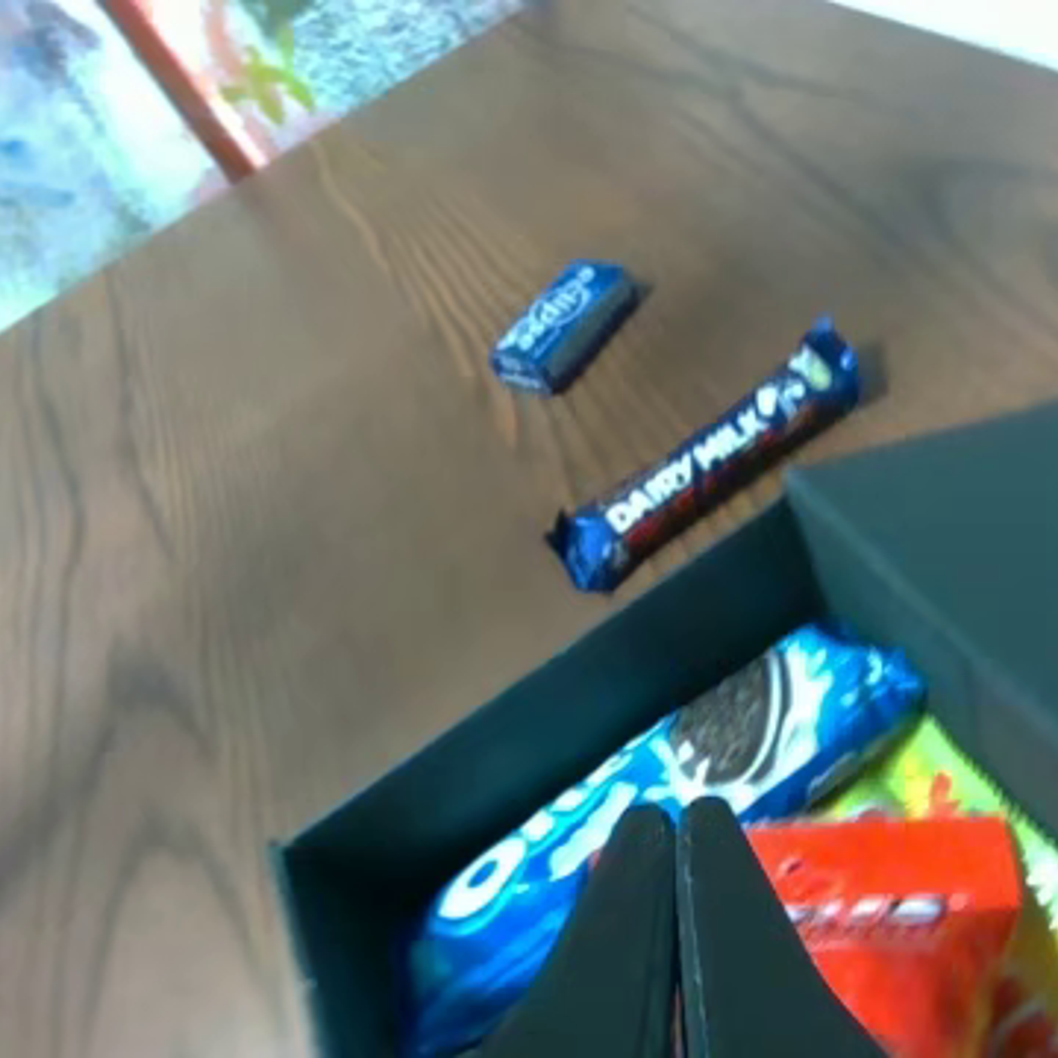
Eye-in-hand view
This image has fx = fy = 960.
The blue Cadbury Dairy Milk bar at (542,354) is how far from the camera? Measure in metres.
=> About 0.464 metres.
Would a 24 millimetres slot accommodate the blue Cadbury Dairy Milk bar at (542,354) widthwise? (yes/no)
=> No
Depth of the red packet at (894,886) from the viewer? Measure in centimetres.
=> Somewhere near 23.1 centimetres.
